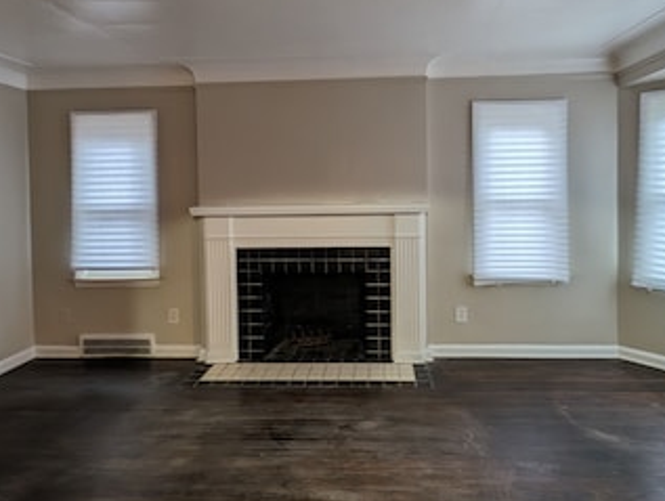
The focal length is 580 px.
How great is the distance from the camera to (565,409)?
3.54m

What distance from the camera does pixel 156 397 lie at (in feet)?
13.1

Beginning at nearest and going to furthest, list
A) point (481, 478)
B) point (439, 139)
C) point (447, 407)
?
point (481, 478) → point (447, 407) → point (439, 139)

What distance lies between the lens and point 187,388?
4109 millimetres

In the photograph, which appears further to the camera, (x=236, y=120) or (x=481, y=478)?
(x=236, y=120)

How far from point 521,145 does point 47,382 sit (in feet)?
12.7

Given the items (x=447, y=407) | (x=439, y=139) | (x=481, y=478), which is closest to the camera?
(x=481, y=478)

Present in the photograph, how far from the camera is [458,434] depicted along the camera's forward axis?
327cm

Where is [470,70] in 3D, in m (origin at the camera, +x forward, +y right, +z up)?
(4.25, 1.07, 1.39)

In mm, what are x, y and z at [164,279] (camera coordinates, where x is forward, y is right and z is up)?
(4739, -1325, -207)

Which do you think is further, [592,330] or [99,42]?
[592,330]

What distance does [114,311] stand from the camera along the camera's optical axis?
480cm

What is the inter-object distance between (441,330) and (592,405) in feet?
4.17

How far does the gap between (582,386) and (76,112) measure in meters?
4.29

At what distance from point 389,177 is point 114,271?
2316 mm

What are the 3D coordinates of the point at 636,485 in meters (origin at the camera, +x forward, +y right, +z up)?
(2.72, 1.41, -1.07)

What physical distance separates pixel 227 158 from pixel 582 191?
2732mm

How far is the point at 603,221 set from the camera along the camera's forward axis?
169 inches

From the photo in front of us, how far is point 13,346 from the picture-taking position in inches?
184

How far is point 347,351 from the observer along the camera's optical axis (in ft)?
15.1

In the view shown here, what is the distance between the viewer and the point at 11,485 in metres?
2.96

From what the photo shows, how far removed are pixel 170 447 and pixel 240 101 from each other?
249cm

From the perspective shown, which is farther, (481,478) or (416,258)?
(416,258)
